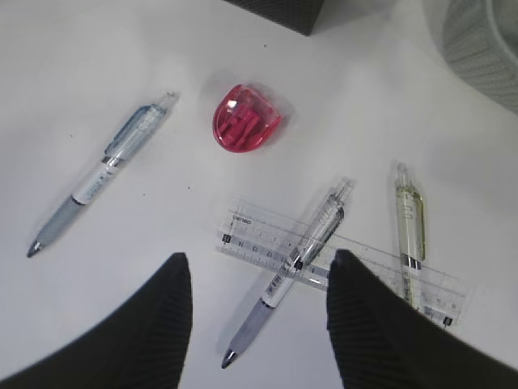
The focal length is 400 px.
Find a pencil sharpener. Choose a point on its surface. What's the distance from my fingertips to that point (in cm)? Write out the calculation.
Where the fingertips would meet: at (256, 262), depth ~ 12.1 cm
Pencil sharpener: at (247, 119), depth ~ 24.9 cm
Ahead = object depth - fingertip depth = 24.9 - 12.1 = 12.8 cm
Right of the fingertips ~ -0.7 cm
Down from the fingertips ~ -6.3 cm
Distance = sqrt(ahead**2 + right**2 + down**2) = sqrt(12.8**2 + (-0.7)**2 + (-6.3)**2) = 14.3 cm
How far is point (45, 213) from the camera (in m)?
0.28
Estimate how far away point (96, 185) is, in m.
0.27
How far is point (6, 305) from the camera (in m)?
0.29
